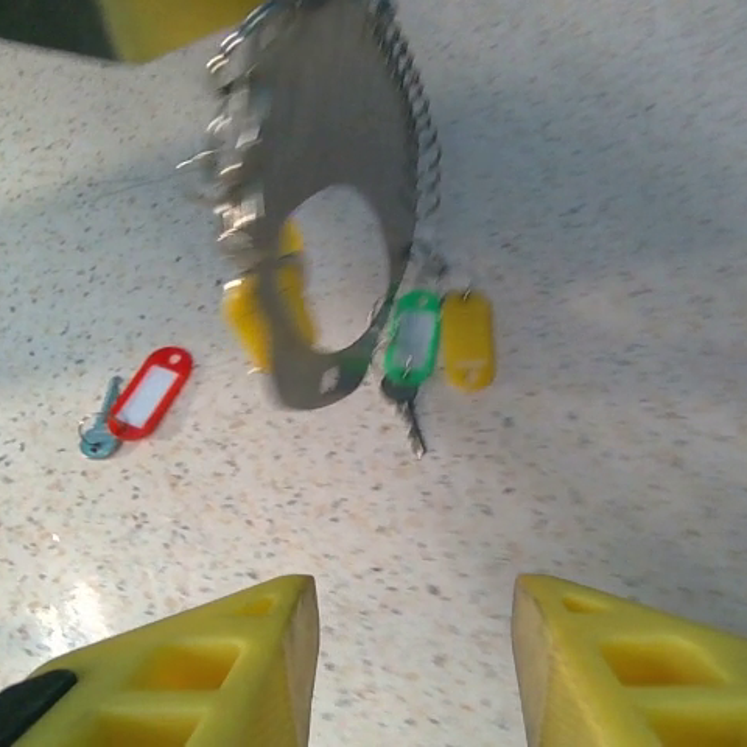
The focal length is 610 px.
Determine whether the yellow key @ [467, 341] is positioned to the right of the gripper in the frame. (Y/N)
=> Y
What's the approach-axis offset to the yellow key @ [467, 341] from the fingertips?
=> ~6.9 inches
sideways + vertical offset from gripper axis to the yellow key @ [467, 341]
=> right 1.0 inches, down 1.2 inches
